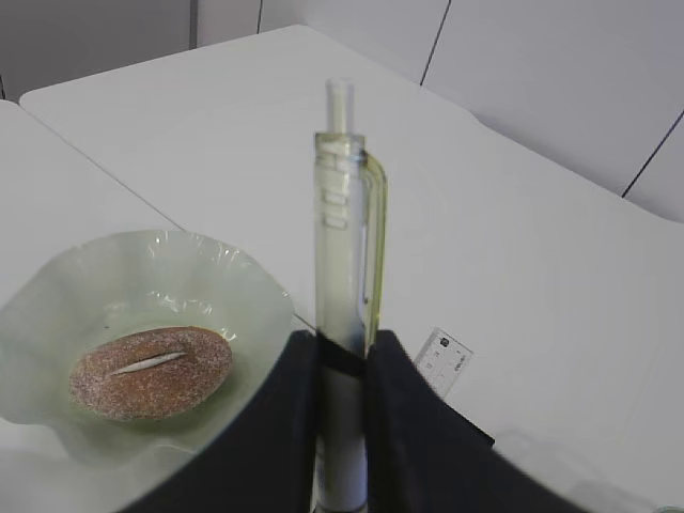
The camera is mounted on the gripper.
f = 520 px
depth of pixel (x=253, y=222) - 60.5 centimeters.
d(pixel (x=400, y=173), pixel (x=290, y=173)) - 16.4 centimeters.
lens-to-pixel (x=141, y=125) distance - 69.9 centimeters.
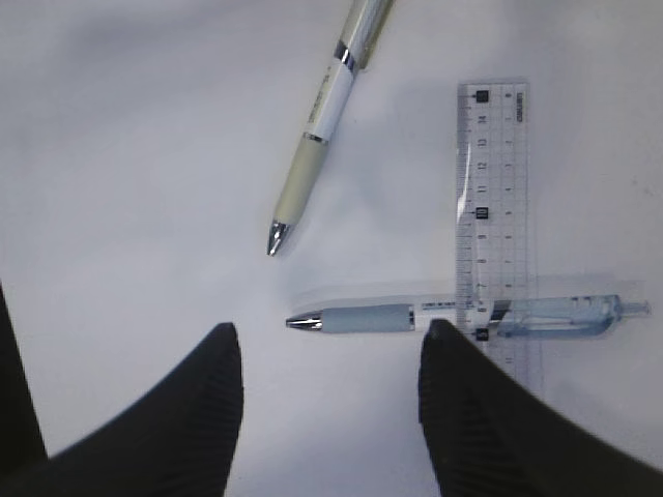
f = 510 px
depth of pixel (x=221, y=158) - 23.4 centimeters.
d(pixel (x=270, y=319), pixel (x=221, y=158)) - 7.7 centimeters.
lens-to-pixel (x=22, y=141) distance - 24.6 centimeters.
